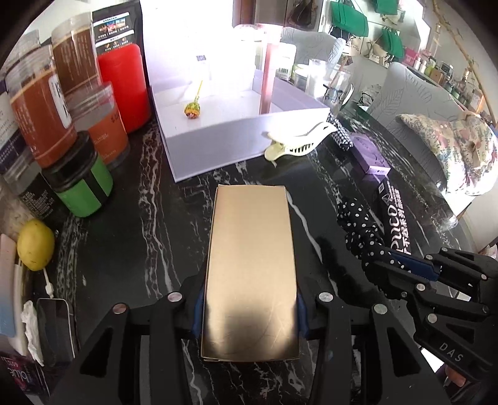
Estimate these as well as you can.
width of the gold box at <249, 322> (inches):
1.7
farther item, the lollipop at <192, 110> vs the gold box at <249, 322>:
lollipop
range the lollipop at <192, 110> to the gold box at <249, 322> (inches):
11.6
